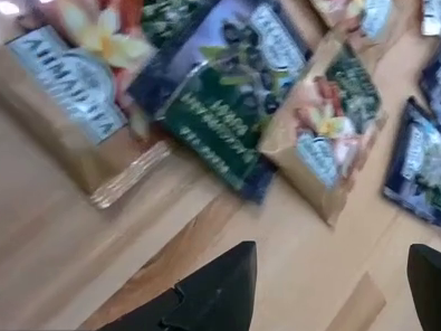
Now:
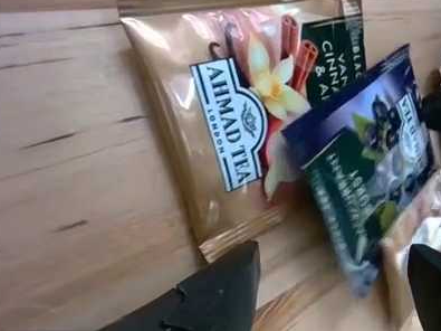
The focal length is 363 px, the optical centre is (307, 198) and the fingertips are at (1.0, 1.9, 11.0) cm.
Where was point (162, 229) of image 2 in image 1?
[53, 191]
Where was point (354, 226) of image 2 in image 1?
[233, 148]
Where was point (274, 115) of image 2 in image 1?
[114, 66]
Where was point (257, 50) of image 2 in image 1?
[70, 10]
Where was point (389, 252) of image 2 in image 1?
[278, 157]
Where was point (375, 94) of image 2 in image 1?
[221, 19]
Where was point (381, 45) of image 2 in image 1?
out of view
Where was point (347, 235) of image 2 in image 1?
[228, 158]
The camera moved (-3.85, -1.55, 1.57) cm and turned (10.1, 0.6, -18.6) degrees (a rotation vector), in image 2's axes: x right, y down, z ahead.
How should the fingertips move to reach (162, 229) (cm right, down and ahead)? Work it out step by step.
Same point in image 1: (53, 191)
Lens distortion: small
Corrected for the turn = (53, 191) rotated by (-10.1, -0.6, 18.6) degrees = (55, 173)
Parallax in x = 55 - 162 = -107 px
Pixels from centre = 55 - 307 = -252 px
Depth = (focal length * move right - pixels from centre * move ahead) / parallax = (363 * (-3.85) - (-252) * 1.57) / (-107) = (-1397.55 - (-395.64)) / (-107) = -1001.91 / (-107) = 9.4 cm
Right of the camera = (x - centre x) * depth / focal length = (162 - 307) * 9.4 / 363 = -3.8 cm
Down from the camera = (y - centre y) * depth / focal length = (229 - 198) * 9.4 / 363 = 0.8 cm
From the fingertips = (right, down, depth) - fingertips = (-3.8, 0.8, 9.4) - (1.0, 1.9, 11.0) = (-4.8, -1.1, -1.6) cm
Between the fingers? maybe
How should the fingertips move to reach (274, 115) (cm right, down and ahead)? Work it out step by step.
Same point in image 1: (114, 66)
Lens distortion: small
Corrected for the turn = (114, 66) rotated by (-10.1, -0.6, 18.6) degrees = (160, 82)
Parallax in x = 160 - 274 = -114 px
Pixels from centre = 160 - 307 = -147 px
Depth = (focal length * move right - pixels from centre * move ahead) / parallax = (363 * (-3.85) - (-147) * 1.57) / (-114) = (-1397.55 - (-230.79)) / (-114) = -1166.76 / (-114) = 10.2 cm
Right of the camera = (x - centre x) * depth / focal length = (274 - 307) * 10.2 / 363 = -0.9 cm
Down from the camera = (y - centre y) * depth / focal length = (115 - 198) * 10.2 / 363 = -2.3 cm
From the fingertips = (right, down, depth) - fingertips = (-0.9, -2.3, 10.2) - (1.0, 1.9, 11.0) = (-1.9, -4.2, -0.8) cm
Between the fingers? no
